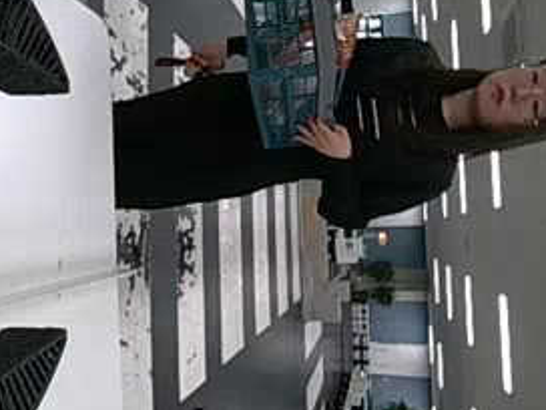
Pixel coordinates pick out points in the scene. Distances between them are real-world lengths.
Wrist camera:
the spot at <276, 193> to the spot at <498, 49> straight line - 11.1 feet.
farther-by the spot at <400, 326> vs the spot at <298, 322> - 24.1 feet.
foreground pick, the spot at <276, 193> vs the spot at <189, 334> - The spot at <189, 334>.
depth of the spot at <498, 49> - 19.0 feet.
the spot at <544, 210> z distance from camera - 14.7 feet.
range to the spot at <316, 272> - 23.8 feet.
